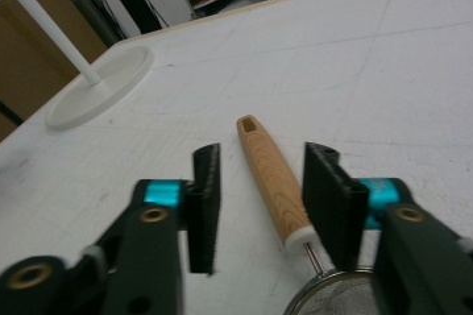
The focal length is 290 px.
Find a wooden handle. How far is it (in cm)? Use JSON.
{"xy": [273, 173], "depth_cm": 16.8}
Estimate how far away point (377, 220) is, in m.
0.08
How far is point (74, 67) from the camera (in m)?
1.88
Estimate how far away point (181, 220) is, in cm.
7.6
